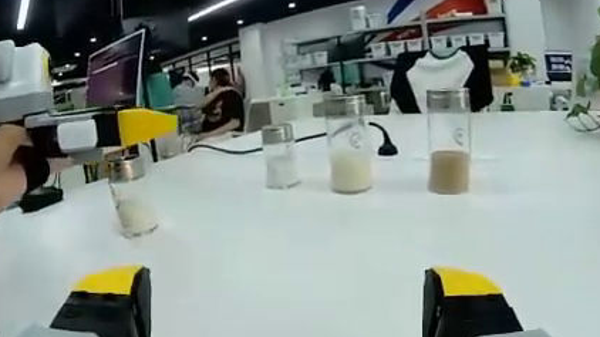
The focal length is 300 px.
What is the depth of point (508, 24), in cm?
354.5
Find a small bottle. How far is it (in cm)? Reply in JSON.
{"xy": [279, 145], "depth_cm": 41.5}
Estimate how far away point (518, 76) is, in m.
2.211
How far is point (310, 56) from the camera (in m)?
5.689
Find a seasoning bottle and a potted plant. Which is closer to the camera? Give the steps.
Seasoning bottle: pixel (344, 110), depth ≈ 35.6 cm
Potted plant: pixel (522, 66), depth ≈ 218.9 cm
Comparison: 35.6 < 218.9
Closer: seasoning bottle
